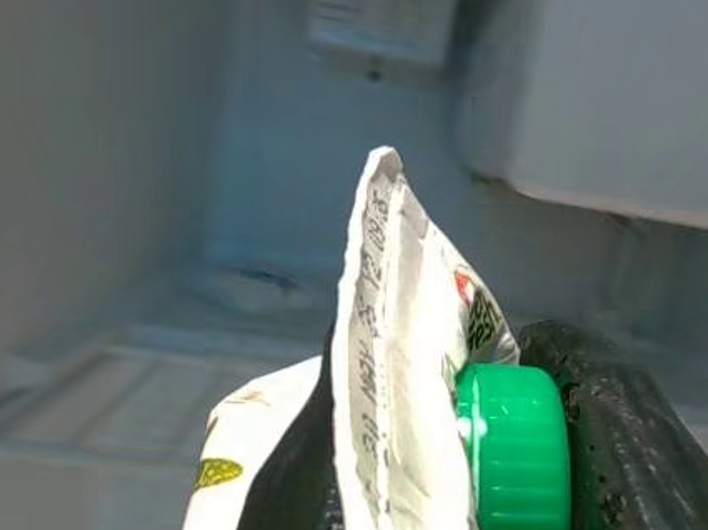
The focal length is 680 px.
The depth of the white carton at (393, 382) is 6.9 cm.
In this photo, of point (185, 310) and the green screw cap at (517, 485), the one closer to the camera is the green screw cap at (517, 485).
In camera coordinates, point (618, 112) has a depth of 19.7 cm.
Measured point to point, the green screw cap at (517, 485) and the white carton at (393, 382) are 1.6 cm apart.
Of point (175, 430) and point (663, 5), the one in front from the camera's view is point (663, 5).
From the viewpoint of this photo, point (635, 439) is 6.2 cm away.
